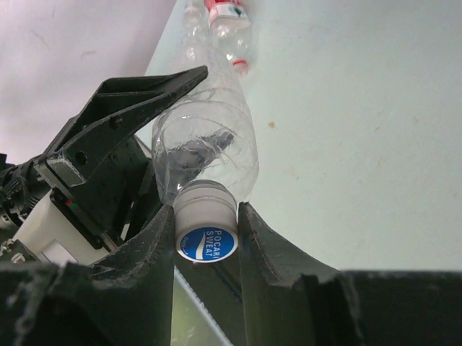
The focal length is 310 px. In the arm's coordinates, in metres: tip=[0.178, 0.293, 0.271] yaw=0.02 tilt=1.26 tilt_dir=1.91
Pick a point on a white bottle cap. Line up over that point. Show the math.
White bottle cap: pixel (205, 203)
Where the gripper would land: (207, 210)
Gap right in the picture: about 0.008 m
Gap up in the picture: about 0.002 m
Picture right, in the arm's axes = (cos(yaw), sin(yaw)) = (cos(0.02), sin(0.02)) = (1.000, 0.020)
Picture up, in the arm's axes = (-sin(yaw), cos(yaw)) = (-0.020, 1.000)
Move = gap right * picture right + gap up * picture up = 0.008 * (1.000, 0.020) + 0.002 * (-0.020, 1.000) = (0.008, 0.002) m
New position = tip + move = (0.178, 0.293) + (0.008, 0.002) = (0.186, 0.295) m
Distance to move = sqrt(0.008^2 + 0.002^2) = 0.008 m
Lined up before the move (within 0.02 m)? 0.008 < 0.02, so yes
